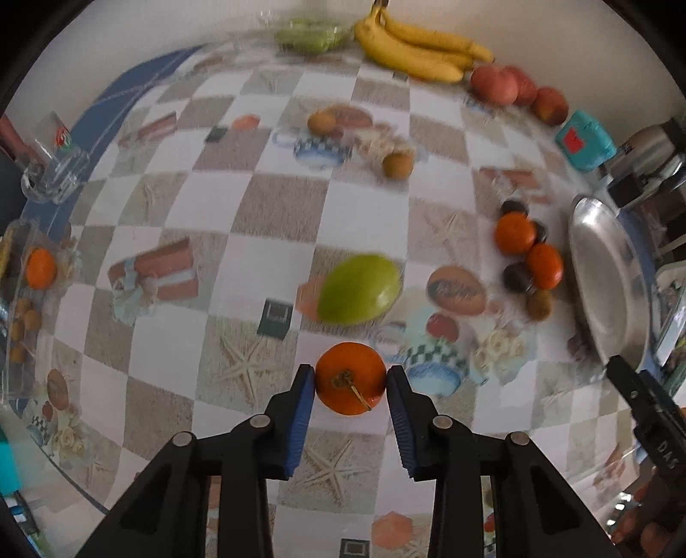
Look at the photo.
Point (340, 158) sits 21cm from the camera.
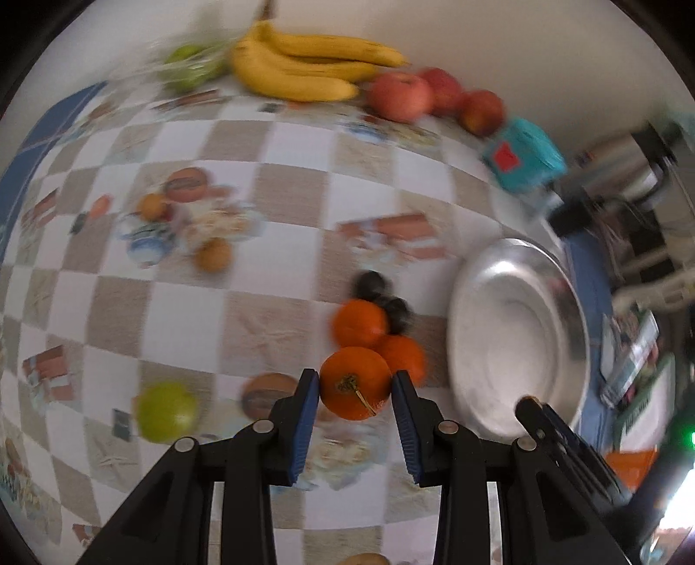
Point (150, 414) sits 12cm from the camera.
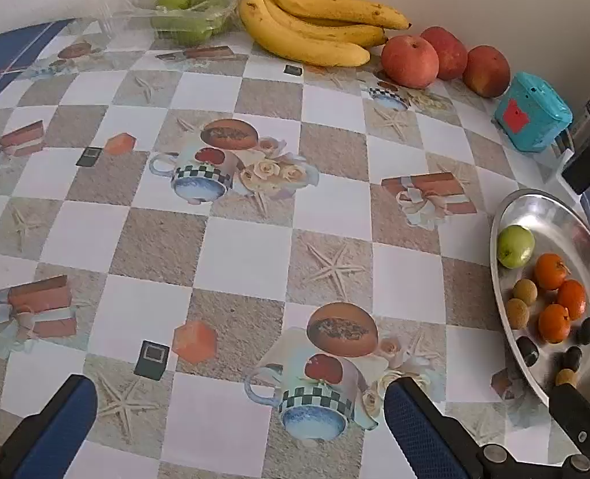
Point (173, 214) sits 27cm from the camera.
